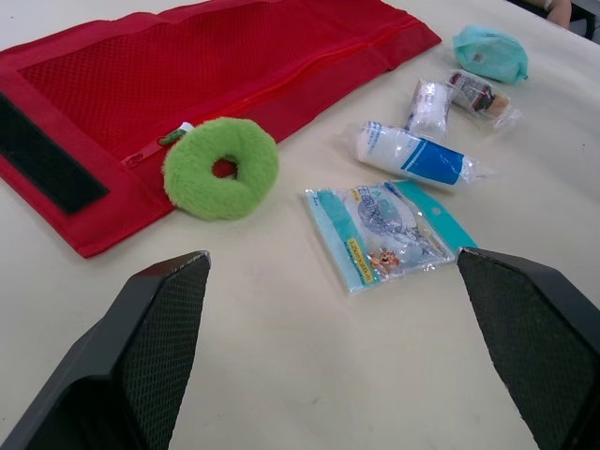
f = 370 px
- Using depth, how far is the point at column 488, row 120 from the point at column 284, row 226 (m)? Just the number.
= 0.239
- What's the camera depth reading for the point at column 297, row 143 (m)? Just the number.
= 0.264
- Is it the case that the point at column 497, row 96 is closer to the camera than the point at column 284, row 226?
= nope
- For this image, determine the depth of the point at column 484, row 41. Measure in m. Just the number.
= 0.372
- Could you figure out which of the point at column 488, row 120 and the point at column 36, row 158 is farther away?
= point at column 488, row 120
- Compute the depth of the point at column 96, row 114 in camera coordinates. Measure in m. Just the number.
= 0.222
